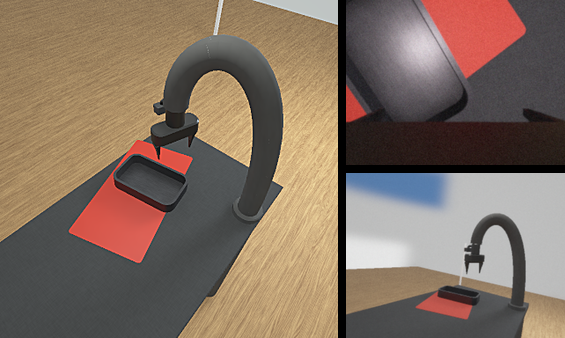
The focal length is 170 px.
The distance from the camera to the tray at [389, 47] is 240 mm.
In this image, the depth of the point at [499, 16] is roughly 256 mm.
The vector from the tray at [389, 47] to the point at [531, 23] has a length of 217 mm.
